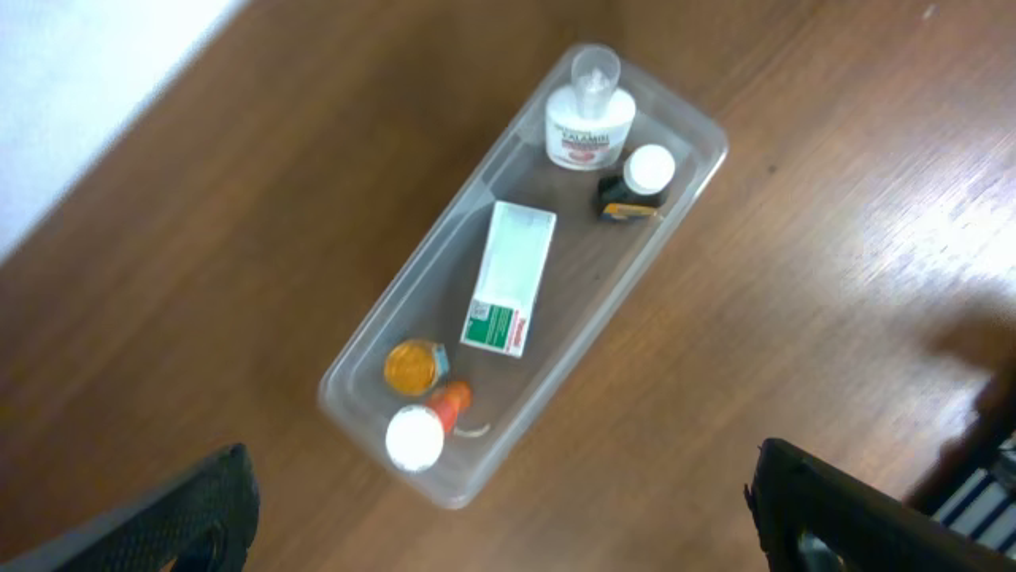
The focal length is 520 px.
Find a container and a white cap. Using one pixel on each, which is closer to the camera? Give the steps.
Container: at (600, 256), depth ≈ 44.7 cm
White cap: at (651, 166), depth ≈ 33.2 cm
Comparison: 33.2 < 44.7
Answer: white cap
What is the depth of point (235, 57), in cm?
48.6
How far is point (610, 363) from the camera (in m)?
0.442
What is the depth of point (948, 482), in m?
0.415
